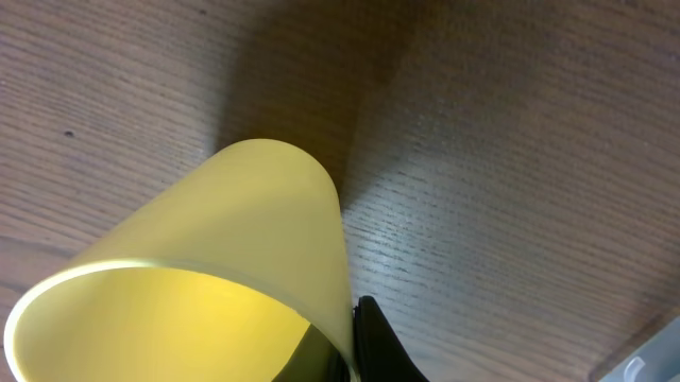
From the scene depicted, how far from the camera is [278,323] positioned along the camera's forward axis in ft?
0.382

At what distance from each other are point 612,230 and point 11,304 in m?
0.336

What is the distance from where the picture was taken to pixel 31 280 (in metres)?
0.203

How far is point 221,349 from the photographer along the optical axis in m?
0.111

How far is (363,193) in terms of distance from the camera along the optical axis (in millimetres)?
146

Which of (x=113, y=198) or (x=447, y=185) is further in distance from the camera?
(x=113, y=198)

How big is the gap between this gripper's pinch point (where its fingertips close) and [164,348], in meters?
0.055

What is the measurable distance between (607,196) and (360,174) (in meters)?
0.097

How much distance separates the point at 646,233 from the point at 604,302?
4.1 centimetres

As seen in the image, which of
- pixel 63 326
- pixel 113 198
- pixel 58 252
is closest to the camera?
pixel 63 326

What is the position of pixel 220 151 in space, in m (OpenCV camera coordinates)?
(-0.046, -0.015, 0.129)

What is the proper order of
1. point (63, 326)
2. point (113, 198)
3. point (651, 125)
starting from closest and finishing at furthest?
point (63, 326) → point (651, 125) → point (113, 198)

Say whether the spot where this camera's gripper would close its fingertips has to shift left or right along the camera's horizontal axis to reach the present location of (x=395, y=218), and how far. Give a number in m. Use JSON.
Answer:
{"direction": "right", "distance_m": 0.024}

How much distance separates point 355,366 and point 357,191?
84 mm

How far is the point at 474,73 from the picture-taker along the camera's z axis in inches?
4.59

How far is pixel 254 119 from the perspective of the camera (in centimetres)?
13.4

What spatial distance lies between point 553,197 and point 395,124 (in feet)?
0.230

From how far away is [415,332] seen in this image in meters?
0.186

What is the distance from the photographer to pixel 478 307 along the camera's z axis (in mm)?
172

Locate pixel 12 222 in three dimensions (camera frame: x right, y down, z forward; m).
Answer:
(-0.174, 0.016, 0.179)

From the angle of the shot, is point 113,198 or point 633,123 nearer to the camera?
point 633,123

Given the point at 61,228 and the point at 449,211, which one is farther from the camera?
the point at 61,228

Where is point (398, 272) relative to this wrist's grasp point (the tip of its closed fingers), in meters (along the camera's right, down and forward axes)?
(0.028, 0.005, 0.070)

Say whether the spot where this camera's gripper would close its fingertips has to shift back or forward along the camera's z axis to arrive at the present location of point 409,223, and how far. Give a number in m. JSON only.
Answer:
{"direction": "forward", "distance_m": 0.055}

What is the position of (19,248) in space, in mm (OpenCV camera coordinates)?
(-179, 32, 189)

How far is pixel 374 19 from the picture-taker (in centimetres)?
11.2

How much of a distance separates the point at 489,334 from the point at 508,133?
0.113 metres
